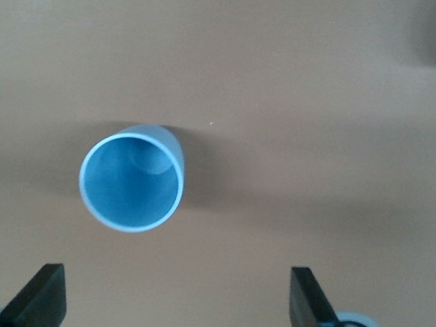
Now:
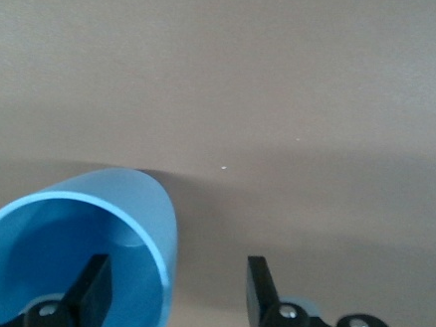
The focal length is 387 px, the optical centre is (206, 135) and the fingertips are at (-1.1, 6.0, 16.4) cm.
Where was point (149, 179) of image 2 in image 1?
[167, 131]
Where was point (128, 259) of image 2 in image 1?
[155, 179]
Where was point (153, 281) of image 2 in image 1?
[172, 188]
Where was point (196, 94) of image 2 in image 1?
[195, 78]
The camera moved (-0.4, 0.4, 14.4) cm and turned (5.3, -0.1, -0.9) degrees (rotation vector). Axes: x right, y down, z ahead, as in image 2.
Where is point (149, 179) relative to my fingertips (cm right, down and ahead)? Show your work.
In image 1: (167, 131)
Lens distortion: small
With the camera's turn undone = (167, 131) rotated by (-5.3, 0.1, 0.9) degrees = (167, 166)
Shift in x = 167 - 149 = 18 px
Pixels from centre = 167 - 206 = -39 px
Depth = (focal length · move right - pixels from centre · move ahead) / shift = (387 · (-0.4) - (-39) · 14.4) / 18 = (-154.8 - (-561.6)) / 18 = 406.8 / 18 = 22.6 cm
Right of the camera = (x - centre x) · depth / focal length = (149 - 206) · 22.6 / 387 = -3.3 cm
Down from the camera = (y - centre y) · depth / focal length = (179 - 135) · 22.6 / 387 = 2.6 cm
Offset = (right, down, depth) - fingertips = (-3.3, 2.6, 22.6) - (-1.1, 6.0, 16.4) = (-2.2, -3.4, 6.2) cm
Between the fingers? no
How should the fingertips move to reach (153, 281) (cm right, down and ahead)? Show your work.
In image 1: (172, 188)
Lens distortion: small
With the camera's turn undone = (172, 188) rotated by (-5.3, 0.1, 0.9) degrees = (171, 224)
Shift in y = 224 - 281 = -57 px
Pixels from centre = 224 - 135 = 89 px
Depth = (focal length · move down - pixels from centre · move ahead) / shift = (387 · 0.4 - 89 · 14.4) / (-57) = (154.8 - 1281.6) / (-57) = -1126.8 / (-57) = 19.8 cm
Right of the camera = (x - centre x) · depth / focal length = (153 - 206) · 19.8 / 387 = -2.7 cm
Down from the camera = (y - centre y) · depth / focal length = (281 - 135) · 19.8 / 387 = 7.5 cm
Offset = (right, down, depth) - fingertips = (-2.7, 7.5, 19.8) - (-1.1, 6.0, 16.4) = (-1.6, 1.5, 3.4) cm
Between the fingers? no
